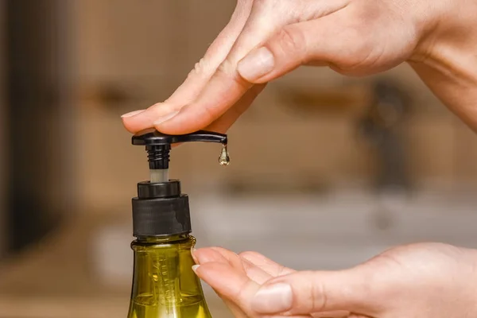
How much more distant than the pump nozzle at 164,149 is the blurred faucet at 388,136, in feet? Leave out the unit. 2.9
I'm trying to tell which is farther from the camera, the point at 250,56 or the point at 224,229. point at 224,229
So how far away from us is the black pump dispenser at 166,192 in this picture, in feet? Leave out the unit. 1.9
